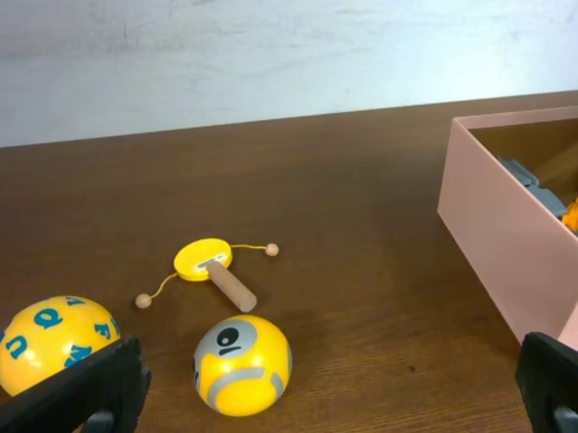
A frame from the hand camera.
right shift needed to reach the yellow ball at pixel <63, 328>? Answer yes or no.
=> No
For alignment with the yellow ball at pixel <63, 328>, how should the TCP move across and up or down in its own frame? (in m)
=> 0.16 m to the left, then 0.08 m down
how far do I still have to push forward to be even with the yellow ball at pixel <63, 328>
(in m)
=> Approximately 0.10 m
